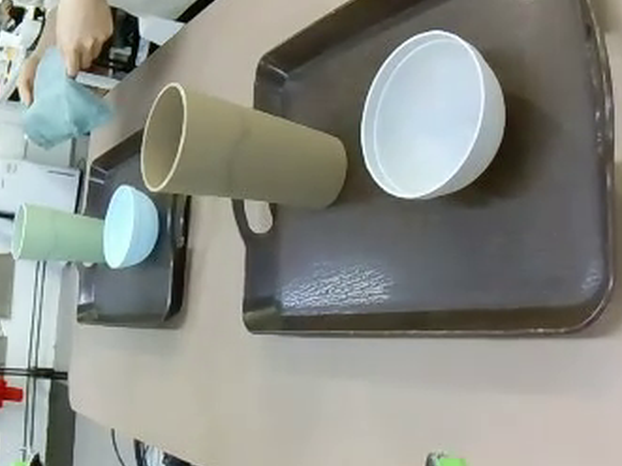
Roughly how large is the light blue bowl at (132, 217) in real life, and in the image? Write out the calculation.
True size ≈ 10.2 cm
Edge pixels: (131, 188), (131, 265)
Apparent size = 265 - 188 = 77 px
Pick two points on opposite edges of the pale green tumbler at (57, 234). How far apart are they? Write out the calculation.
True size ≈ 7.4 cm
Edge pixels: (57, 259), (59, 210)
Apparent size = √((59 - 57)² + (259 - 210)²) = 49 px
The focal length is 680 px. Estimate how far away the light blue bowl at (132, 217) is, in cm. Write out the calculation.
Distance = focal length × true size / apparent size = 680 × 10.2 / 77 = 90.1 cm
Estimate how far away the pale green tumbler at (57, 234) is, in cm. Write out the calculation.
Distance = focal length × true size / apparent size = 680 × 7.4 / 49 = 102.7 cm
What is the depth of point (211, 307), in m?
0.783
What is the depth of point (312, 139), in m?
0.556
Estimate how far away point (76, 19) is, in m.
0.887
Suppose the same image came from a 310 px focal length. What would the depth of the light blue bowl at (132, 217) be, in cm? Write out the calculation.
Distance = focal length × true size / apparent size = 310 × 10.2 / 77 = 41.1 cm
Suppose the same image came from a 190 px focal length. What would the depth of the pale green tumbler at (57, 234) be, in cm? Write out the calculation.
Distance = focal length × true size / apparent size = 190 × 7.4 / 49 = 28.7 cm
